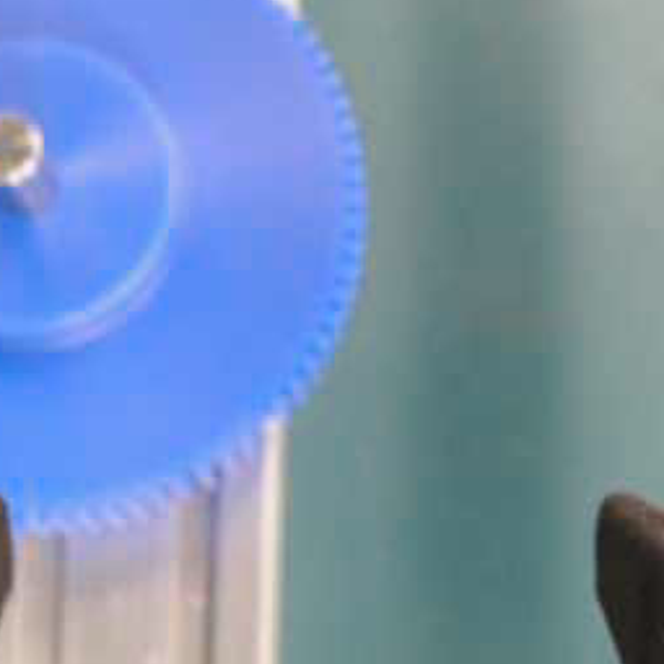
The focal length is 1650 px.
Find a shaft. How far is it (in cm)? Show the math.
Pixel: (9, 143)
Endpoints: (1, 113), (17, 203)
Span in pixels = sqrt((17 - 1)^2 + (203 - 113)^2) = 91 px
Real span ≈ 1.5 cm
Distance from the camera = focal length * real span / span in pixels = 1650 * 1.5 / 91 = 27.2 cm
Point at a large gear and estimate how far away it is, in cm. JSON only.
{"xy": [40, 216], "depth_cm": 29.6}
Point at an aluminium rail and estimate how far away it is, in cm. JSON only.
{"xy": [159, 636], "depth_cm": 32.9}
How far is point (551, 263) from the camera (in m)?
0.373
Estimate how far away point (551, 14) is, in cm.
38.8
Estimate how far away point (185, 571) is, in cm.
33.5
